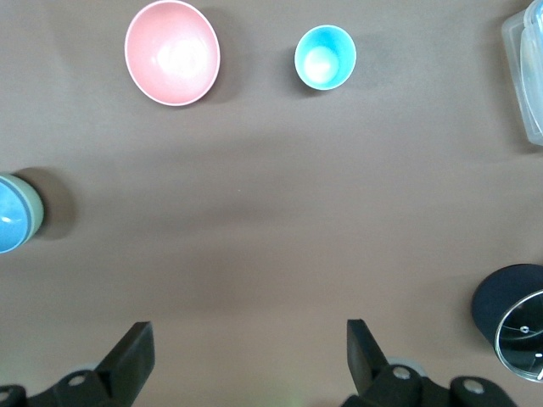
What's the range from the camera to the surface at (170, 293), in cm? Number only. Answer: 63.3
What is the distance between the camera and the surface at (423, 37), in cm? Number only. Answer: 46.9
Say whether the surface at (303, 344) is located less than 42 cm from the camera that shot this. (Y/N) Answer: N.
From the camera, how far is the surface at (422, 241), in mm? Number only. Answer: 560
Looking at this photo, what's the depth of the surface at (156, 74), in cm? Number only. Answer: 49.7
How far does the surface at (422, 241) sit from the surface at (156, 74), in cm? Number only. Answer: 50.9
